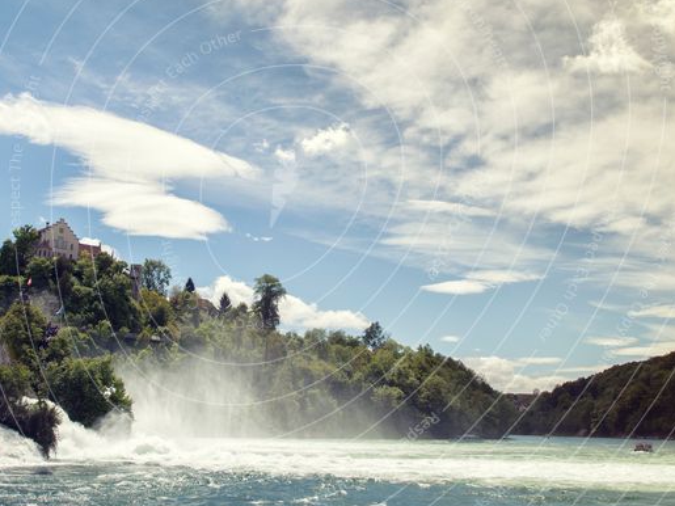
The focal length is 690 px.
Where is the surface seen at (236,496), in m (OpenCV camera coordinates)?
(-3.21, 7.66, 21.93)

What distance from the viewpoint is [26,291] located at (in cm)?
6700

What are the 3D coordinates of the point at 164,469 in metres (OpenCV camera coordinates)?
(-7.60, 9.49, 30.17)

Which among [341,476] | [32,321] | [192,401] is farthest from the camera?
[192,401]

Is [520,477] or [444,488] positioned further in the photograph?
[520,477]

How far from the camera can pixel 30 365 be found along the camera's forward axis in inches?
1813

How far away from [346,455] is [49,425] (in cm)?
1730

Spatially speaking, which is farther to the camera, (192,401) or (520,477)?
(192,401)

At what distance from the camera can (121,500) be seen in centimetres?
2059

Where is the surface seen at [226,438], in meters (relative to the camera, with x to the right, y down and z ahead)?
(-10.72, 17.70, 66.20)

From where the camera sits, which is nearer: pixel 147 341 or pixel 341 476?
pixel 341 476

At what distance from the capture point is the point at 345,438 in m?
79.2

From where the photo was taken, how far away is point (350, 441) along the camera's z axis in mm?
70649

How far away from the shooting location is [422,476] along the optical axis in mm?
29172

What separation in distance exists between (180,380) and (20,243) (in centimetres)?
2242

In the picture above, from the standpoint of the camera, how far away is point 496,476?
101 feet

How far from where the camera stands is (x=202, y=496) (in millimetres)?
21769

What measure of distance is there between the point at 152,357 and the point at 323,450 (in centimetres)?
2614

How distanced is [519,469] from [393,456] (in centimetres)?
958

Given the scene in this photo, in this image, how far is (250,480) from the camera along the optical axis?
1036 inches

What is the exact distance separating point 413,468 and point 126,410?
23330 mm

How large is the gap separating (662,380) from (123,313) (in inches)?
2394

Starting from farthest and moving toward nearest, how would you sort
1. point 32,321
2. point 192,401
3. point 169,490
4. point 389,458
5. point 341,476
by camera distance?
1. point 192,401
2. point 32,321
3. point 389,458
4. point 341,476
5. point 169,490
